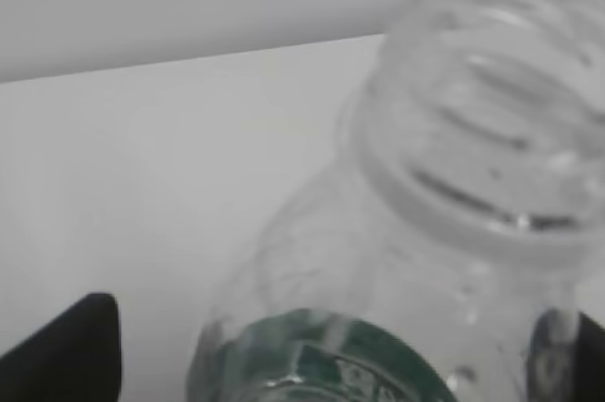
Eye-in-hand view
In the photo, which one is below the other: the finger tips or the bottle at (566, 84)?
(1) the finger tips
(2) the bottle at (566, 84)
1
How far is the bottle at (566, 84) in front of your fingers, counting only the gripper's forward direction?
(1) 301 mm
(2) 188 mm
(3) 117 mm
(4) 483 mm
1
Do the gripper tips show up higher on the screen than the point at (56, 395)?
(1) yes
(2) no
1
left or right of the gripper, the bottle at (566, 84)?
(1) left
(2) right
2
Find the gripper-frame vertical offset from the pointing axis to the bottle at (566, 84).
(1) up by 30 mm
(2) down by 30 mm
2
